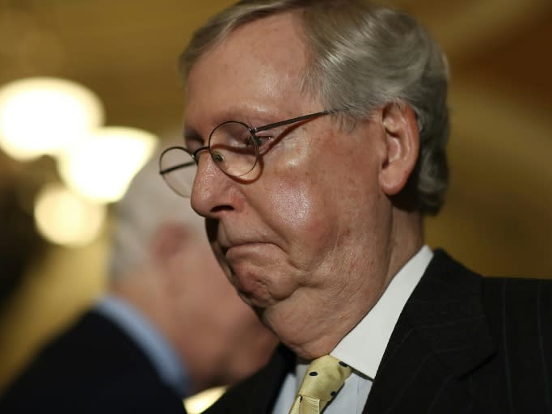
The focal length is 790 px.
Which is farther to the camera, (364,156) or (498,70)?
(498,70)

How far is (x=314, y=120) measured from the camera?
191cm

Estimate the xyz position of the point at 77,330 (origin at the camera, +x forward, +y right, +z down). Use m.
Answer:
(3.06, -0.76, 0.47)

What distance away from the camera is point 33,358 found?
3015 millimetres

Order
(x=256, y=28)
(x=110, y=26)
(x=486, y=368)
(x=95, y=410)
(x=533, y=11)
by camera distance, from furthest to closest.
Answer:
(x=110, y=26)
(x=533, y=11)
(x=95, y=410)
(x=256, y=28)
(x=486, y=368)

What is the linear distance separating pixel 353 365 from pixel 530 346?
0.42 m

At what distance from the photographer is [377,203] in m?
1.95

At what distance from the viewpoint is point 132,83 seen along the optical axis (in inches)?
374

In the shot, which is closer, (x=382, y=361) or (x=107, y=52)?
(x=382, y=361)

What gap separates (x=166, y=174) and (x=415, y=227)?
0.72 metres

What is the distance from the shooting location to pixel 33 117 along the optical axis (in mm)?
6605

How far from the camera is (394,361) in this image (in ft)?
5.82

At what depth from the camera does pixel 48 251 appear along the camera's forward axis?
365 inches

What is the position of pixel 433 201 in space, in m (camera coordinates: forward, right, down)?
(2.21, 0.44, -0.01)

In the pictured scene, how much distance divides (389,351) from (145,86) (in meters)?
8.10

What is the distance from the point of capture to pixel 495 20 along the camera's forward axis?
7.83 meters

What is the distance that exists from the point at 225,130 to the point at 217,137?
0.03m

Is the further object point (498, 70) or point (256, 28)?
point (498, 70)

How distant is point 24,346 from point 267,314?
7.99 metres

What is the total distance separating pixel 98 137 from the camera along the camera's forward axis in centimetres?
664

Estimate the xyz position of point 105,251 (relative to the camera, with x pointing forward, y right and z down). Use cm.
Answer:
(909, -195, 50)

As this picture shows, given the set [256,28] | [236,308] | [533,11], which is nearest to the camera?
[256,28]

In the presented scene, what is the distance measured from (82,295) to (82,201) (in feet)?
5.12
